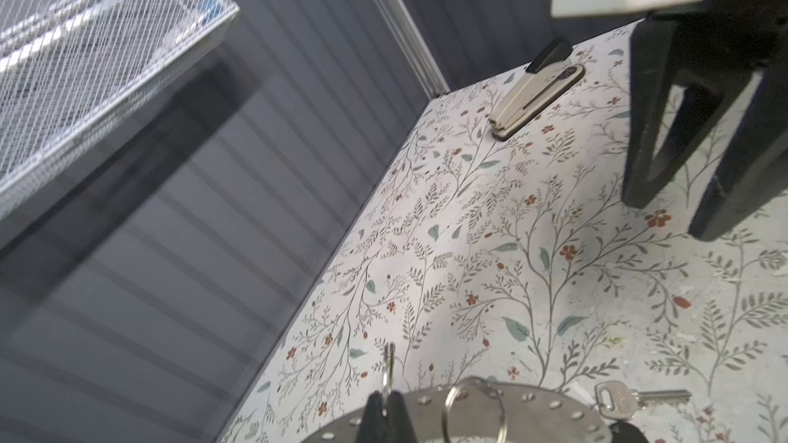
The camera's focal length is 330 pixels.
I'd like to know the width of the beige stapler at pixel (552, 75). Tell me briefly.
The beige stapler at pixel (552, 75): about 2.2 inches.

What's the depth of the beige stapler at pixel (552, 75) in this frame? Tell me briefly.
Maybe 18.9 inches.

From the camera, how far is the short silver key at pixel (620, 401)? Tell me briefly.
8.9 inches, roughly.

